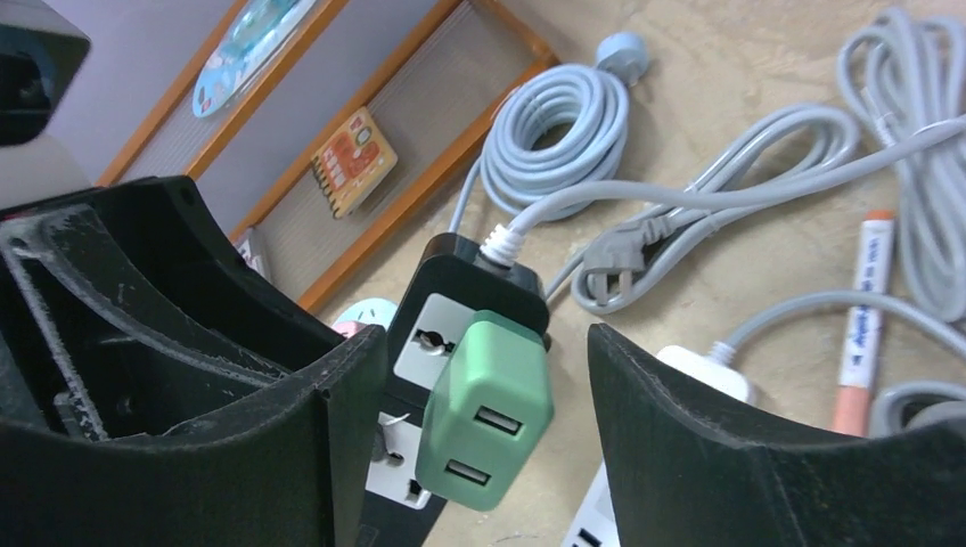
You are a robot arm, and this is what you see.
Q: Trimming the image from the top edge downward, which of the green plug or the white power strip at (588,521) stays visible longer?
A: the white power strip
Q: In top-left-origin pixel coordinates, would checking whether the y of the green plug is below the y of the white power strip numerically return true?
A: yes
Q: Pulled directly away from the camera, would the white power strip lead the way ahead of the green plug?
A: yes
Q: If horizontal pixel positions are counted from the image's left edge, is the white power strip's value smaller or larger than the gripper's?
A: larger
